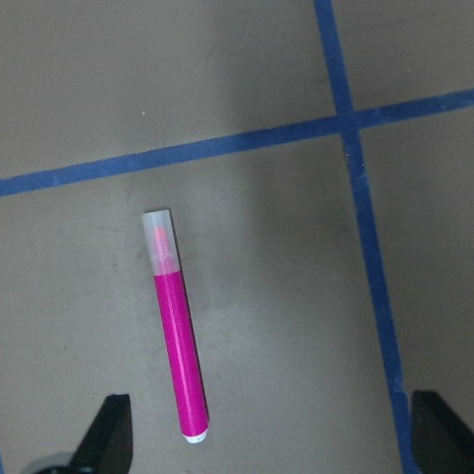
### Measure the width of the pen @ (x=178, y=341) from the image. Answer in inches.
0.6 in.

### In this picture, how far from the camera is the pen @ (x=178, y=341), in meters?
0.256 m.

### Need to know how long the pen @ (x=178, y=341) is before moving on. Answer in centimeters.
13.6 cm.

